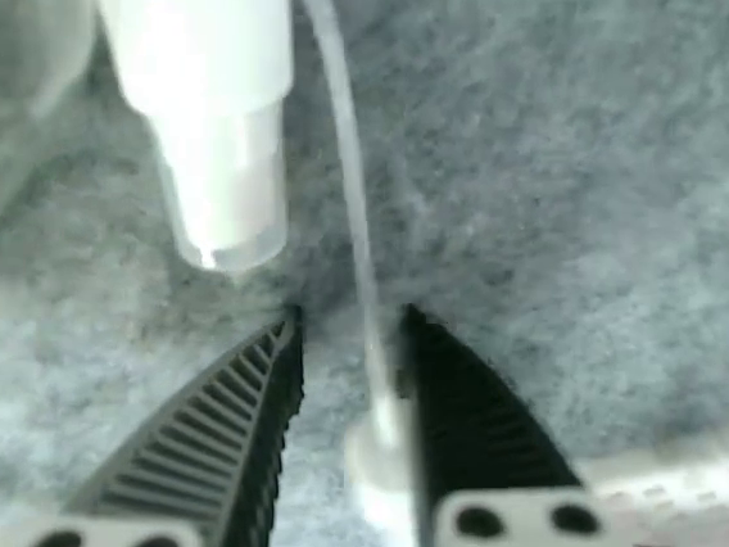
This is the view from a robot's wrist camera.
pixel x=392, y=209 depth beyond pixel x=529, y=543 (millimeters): 37
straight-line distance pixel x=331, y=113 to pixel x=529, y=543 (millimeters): 70
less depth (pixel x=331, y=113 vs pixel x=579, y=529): pixel x=579, y=529
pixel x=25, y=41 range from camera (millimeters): 88
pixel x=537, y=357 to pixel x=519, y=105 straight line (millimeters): 60
